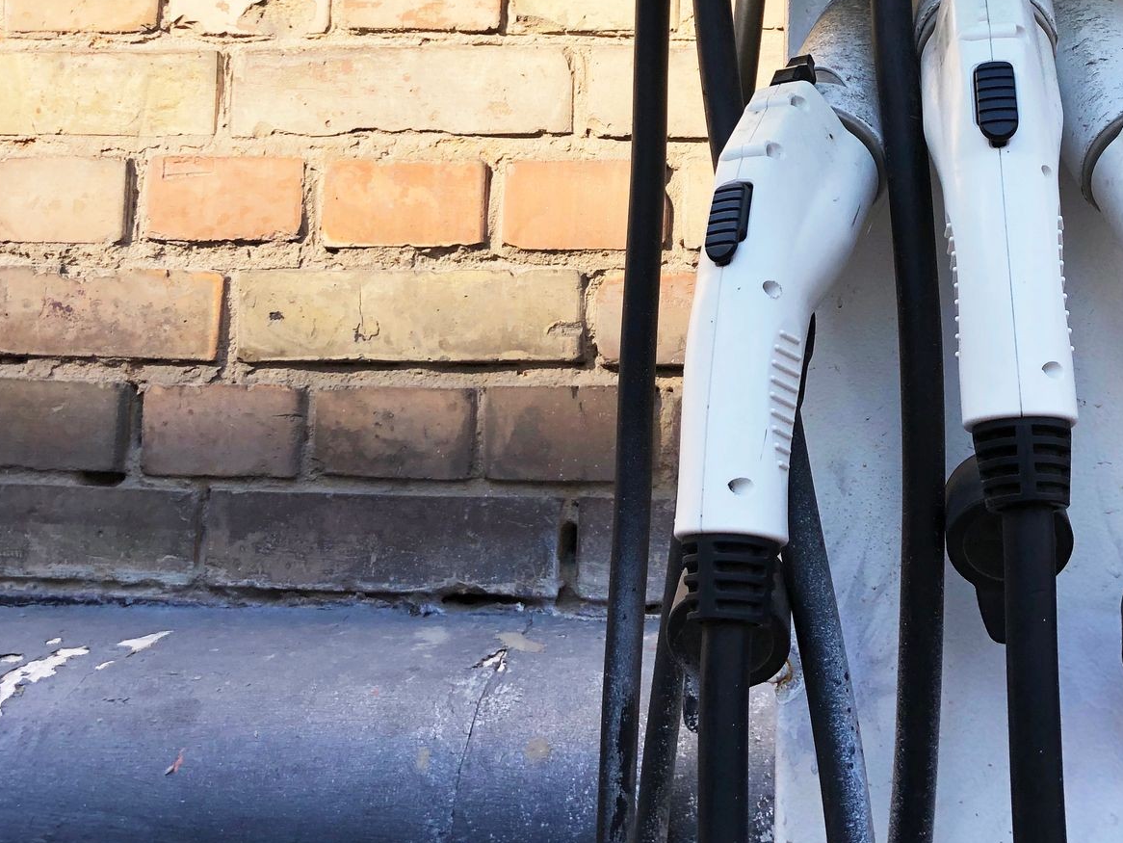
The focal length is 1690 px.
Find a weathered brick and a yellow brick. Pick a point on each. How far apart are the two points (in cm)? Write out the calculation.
Weathered brick: at (382, 541), depth: about 123.1 cm
Yellow brick: at (403, 90), depth: about 128.0 cm
Offset in the image plane: about 33.4 cm
Depth offset = 128.0 - 123.1 = 4.9 cm
Distance = sqrt(offset in the image plane^2 + depth offset^2) = sqrt(33.4^2 + 4.9^2) = 33.8 cm
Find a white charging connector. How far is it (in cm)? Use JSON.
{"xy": [762, 301], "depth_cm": 65.1}
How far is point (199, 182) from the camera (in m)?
1.284
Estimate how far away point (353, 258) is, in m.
1.272
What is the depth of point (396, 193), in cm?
127.4
